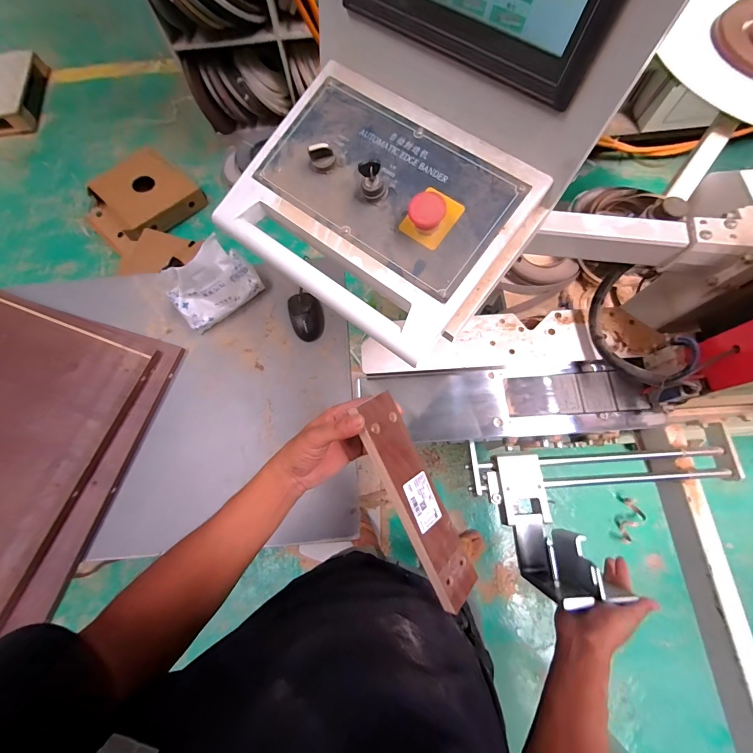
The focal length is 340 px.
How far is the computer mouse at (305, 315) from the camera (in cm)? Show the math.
Edges: (301, 289), (315, 340)
True span ≈ 11.3 cm
Span in the image = √((315 − 301)² + (340 − 289)²) = 53 px
Depth = focal length × true span / span in the image = 340 × 11.3 / 53 = 72.5 cm
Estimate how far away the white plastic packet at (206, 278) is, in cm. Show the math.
Edges: (177, 310), (245, 260)
True span ≈ 17.4 cm
Span in the image = √((245 − 177)² + (310 − 260)²) = 84 px
Depth = focal length × true span / span in the image = 340 × 17.4 / 84 = 70.4 cm
